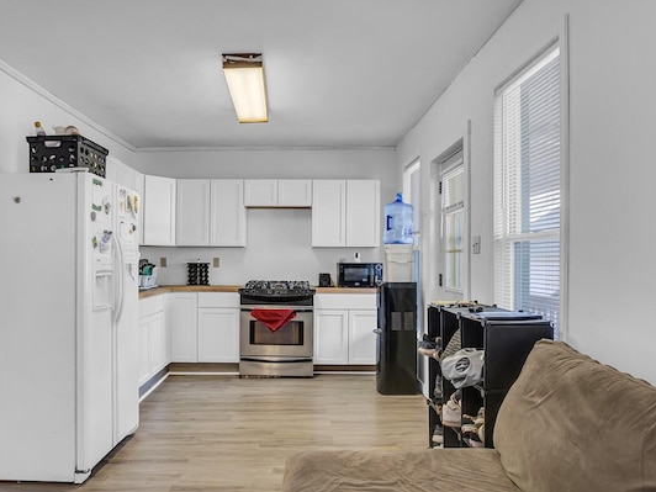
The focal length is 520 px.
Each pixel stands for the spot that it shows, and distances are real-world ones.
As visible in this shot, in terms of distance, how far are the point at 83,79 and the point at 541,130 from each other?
3115 millimetres

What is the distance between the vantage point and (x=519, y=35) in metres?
2.71

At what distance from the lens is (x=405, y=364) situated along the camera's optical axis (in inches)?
192

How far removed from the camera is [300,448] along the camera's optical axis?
344 centimetres

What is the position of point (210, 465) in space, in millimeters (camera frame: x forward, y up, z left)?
(3137, -1338, 719)

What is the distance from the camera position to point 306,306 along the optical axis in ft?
17.8

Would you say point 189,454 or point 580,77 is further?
point 189,454

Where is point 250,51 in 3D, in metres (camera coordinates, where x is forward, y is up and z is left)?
(3.27, 1.23, 0.49)

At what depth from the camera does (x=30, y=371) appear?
112 inches

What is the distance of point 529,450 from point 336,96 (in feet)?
10.6

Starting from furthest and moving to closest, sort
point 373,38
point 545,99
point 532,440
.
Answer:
point 373,38, point 545,99, point 532,440

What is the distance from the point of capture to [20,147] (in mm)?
3589

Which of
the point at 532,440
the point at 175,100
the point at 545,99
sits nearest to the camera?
the point at 532,440

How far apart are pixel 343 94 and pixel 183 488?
303 cm

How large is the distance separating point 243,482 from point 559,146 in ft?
7.88

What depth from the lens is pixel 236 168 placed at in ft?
20.2

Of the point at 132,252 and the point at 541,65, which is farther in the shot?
the point at 132,252

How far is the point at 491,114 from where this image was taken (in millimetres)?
3124

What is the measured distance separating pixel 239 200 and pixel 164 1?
11.0 feet

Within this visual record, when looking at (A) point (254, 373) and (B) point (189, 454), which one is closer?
(B) point (189, 454)

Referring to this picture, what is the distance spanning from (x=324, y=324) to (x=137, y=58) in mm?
3273

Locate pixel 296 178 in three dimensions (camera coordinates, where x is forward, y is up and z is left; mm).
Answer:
(6169, 806, 377)

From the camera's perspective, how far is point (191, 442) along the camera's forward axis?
3.52 m
